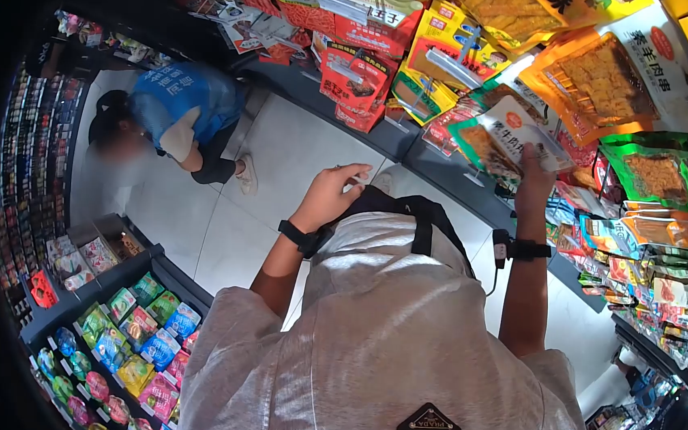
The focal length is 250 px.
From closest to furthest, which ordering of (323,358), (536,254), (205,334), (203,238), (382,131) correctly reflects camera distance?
(323,358), (205,334), (536,254), (382,131), (203,238)

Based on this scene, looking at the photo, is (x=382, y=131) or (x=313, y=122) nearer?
(x=382, y=131)

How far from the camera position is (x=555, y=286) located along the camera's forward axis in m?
1.420

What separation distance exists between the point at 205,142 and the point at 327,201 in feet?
2.861

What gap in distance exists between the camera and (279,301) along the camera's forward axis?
0.380 metres

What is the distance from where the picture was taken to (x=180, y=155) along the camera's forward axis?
79.5cm

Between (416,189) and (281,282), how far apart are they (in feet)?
4.010

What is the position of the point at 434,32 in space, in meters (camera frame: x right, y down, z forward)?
(0.146, -0.315, 0.322)

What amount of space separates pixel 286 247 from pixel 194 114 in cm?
76.6

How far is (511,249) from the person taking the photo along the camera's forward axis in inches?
14.30

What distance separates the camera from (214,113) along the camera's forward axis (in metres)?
0.904

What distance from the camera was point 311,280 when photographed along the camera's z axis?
399 millimetres

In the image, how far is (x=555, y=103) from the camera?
0.236m

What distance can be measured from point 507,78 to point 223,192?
1554 millimetres

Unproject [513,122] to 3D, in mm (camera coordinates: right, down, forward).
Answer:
(261, -145, 303)

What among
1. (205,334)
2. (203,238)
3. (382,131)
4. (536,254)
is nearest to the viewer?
(205,334)

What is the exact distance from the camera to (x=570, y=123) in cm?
23.7

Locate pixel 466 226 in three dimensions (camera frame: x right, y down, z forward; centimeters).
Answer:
(91.3, 9.0, 170.1)

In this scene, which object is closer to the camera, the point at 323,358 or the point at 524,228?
the point at 323,358

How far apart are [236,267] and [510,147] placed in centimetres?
162.9

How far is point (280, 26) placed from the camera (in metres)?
0.636

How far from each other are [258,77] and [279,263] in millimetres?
1309

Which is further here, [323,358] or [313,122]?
[313,122]
